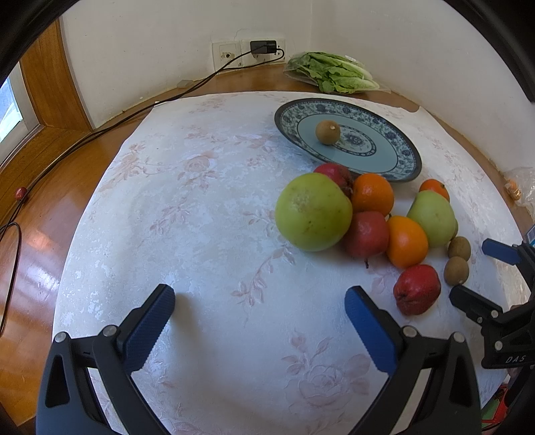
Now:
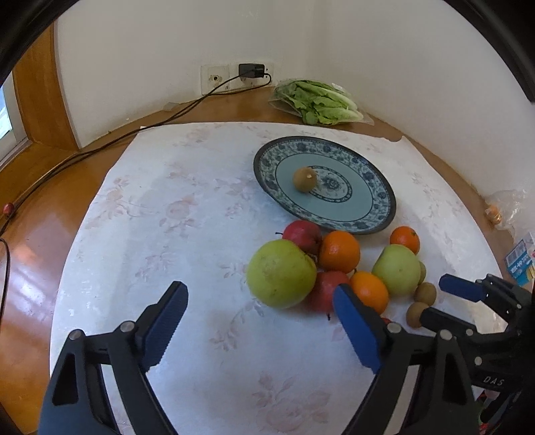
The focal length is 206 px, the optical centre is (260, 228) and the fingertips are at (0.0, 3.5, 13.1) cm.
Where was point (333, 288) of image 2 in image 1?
[370, 229]
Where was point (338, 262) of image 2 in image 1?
[373, 203]
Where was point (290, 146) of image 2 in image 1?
[310, 107]
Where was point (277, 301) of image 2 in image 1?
[311, 240]
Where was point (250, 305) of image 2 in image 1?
[279, 252]
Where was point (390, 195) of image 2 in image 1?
[414, 152]
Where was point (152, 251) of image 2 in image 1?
[170, 203]
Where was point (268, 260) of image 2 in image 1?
[300, 190]
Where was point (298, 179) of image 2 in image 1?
[321, 130]
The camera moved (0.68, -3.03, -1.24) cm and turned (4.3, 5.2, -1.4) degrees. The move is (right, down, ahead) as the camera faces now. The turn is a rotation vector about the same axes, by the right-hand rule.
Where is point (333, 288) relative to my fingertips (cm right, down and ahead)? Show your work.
In image 1: (370, 229)
Lens distortion: too large to triangulate
Estimated depth ≈ 12.7 cm
Right of the camera ≈ 4.9 cm
Down from the camera ≈ 4.0 cm
Offset = (right, down, depth) − fingertips = (4.9, 4.0, 12.7) − (0.0, 3.5, 13.1) = (4.9, 0.5, -0.4) cm
Between the fingers? maybe
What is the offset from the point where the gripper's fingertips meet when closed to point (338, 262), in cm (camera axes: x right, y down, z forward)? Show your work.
In image 1: (373, 203)
Lens distortion: too large to triangulate
Estimated depth ≈ 14.2 cm
Right of the camera ≈ 5.8 cm
Down from the camera ≈ 2.5 cm
Offset = (right, down, depth) − fingertips = (5.8, 2.5, 14.2) − (0.0, 3.5, 13.1) = (5.8, -1.0, 1.1) cm
Between the fingers? no
